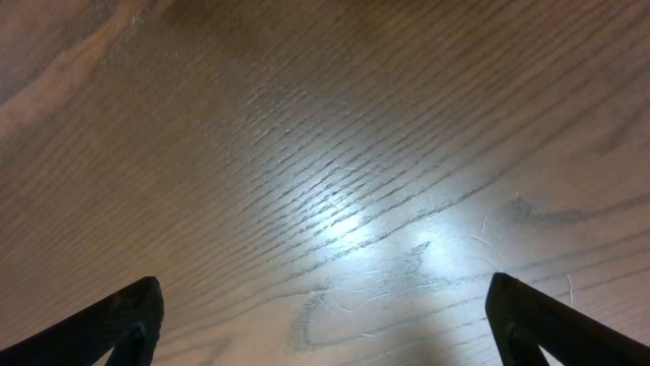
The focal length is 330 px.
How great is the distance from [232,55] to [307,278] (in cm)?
13.9

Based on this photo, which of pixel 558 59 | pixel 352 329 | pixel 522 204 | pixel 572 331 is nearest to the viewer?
pixel 572 331

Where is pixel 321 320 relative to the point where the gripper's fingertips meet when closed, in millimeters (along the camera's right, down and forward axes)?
(0, 62, 134)

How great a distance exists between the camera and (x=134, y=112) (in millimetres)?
173

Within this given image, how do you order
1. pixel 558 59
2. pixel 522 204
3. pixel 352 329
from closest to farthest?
pixel 558 59 < pixel 522 204 < pixel 352 329

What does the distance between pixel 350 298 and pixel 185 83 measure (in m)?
0.163

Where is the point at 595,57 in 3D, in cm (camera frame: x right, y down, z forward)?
(12.4, -5.6, 14.8)

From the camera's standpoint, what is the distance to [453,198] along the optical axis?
7.18 inches

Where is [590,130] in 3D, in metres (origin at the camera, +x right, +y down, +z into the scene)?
(0.133, -0.025, 0.162)

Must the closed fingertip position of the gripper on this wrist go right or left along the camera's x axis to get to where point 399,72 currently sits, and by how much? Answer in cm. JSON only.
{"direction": "right", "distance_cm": 3.7}

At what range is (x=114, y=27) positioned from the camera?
0.156 meters

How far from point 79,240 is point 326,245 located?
0.529 feet

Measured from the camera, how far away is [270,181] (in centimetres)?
18.5

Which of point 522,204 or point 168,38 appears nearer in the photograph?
point 168,38

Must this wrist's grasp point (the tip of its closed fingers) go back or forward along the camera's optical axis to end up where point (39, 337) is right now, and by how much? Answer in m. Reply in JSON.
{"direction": "back", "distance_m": 0.033}

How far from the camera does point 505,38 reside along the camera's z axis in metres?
0.147

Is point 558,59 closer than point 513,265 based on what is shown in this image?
Yes

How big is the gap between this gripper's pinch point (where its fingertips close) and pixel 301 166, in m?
0.096

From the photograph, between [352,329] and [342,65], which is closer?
[342,65]

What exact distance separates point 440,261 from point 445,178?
0.056 meters

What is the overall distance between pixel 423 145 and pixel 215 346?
20.9 centimetres

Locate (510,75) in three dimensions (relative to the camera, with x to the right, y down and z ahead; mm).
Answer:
(88, -50, 153)

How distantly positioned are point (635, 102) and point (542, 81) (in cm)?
4.5

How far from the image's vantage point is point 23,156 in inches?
7.45

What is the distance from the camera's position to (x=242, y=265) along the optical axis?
21.2cm

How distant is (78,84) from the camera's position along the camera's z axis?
0.555 feet

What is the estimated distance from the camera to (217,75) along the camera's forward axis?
0.162 meters
